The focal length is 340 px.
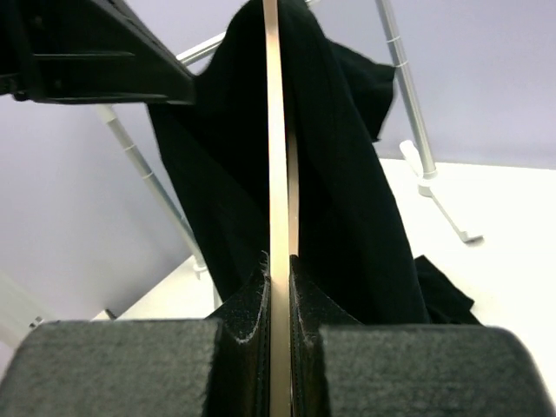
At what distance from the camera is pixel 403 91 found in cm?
57.7

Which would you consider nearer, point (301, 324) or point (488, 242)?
point (301, 324)

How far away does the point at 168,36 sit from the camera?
781 millimetres

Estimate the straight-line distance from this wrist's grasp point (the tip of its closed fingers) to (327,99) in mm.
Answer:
87

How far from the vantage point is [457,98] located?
665 mm

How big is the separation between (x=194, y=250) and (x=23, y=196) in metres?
0.348

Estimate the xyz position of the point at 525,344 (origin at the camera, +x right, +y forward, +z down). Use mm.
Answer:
(275, 387, 150)

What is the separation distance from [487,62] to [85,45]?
0.641 m

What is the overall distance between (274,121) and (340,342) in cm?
12.4

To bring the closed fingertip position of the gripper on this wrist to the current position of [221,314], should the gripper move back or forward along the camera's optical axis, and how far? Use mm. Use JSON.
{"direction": "back", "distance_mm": 65}

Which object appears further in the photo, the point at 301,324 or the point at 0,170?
the point at 0,170

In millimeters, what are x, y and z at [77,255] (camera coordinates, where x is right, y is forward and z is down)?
(-456, 746, 92)

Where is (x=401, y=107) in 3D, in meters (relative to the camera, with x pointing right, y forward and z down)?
(0.264, 0.769, -0.241)

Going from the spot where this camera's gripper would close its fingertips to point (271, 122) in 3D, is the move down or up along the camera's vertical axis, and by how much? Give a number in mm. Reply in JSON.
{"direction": "up", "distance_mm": 56}

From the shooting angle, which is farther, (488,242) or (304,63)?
(488,242)

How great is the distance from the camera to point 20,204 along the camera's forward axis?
2.183 ft

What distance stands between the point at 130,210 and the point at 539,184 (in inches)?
32.52

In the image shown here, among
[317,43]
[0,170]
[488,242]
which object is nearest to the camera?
[317,43]

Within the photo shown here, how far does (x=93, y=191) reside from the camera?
2.436 ft

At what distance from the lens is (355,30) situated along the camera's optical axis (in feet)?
2.397

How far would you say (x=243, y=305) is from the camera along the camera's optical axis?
0.300ft

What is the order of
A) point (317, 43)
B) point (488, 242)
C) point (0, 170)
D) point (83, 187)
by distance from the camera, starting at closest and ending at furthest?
point (317, 43) → point (488, 242) → point (0, 170) → point (83, 187)

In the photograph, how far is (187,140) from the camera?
0.204 meters

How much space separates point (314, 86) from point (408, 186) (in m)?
0.591

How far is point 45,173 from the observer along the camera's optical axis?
68.2 centimetres

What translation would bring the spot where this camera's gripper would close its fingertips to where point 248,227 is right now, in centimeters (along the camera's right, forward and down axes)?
(-2.2, 7.2, -0.9)
